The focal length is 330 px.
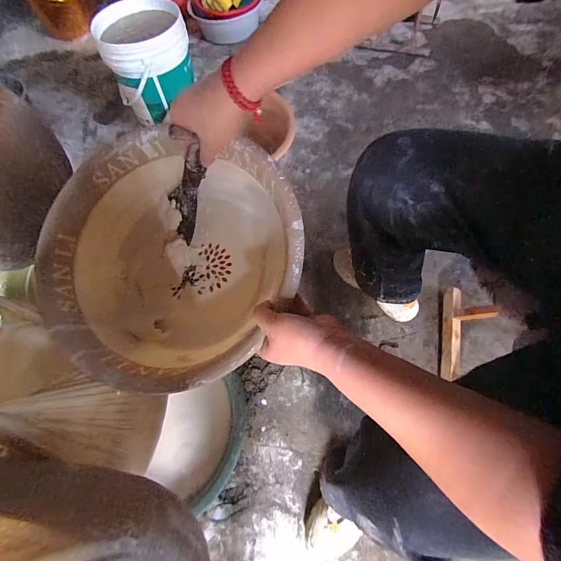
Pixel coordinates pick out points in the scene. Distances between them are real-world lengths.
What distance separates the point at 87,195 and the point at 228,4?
1.399 meters

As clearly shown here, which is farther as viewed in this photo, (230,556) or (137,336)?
(230,556)

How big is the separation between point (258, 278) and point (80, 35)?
207.0cm

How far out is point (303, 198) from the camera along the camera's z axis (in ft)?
3.543

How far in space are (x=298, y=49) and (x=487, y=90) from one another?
53.80 inches

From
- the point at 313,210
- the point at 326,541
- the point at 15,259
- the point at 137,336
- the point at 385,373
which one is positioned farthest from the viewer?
the point at 313,210

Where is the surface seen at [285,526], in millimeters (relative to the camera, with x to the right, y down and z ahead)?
(11, 565, 757)

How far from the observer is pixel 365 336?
0.931 m

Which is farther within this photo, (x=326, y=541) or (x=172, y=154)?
(x=326, y=541)

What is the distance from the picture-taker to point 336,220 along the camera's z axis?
1071 mm

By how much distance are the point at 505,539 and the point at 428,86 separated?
1.518 metres

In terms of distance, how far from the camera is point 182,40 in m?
1.059

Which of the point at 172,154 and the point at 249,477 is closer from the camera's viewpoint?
the point at 172,154

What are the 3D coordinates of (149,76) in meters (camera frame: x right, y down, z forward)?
(-0.438, -0.681, 1.087)

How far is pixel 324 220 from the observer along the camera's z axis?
106.5cm

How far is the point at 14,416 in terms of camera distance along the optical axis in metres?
0.314

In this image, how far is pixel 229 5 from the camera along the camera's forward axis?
55.62 inches

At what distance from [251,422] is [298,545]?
27.8 cm

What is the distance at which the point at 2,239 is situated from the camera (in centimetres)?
57.4

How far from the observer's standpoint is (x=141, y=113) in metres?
1.190

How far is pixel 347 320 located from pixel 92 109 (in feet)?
4.434

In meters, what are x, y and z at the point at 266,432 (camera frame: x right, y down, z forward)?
(-0.036, 0.398, 0.861)

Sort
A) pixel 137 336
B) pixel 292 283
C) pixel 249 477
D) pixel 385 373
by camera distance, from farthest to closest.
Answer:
1. pixel 249 477
2. pixel 137 336
3. pixel 292 283
4. pixel 385 373
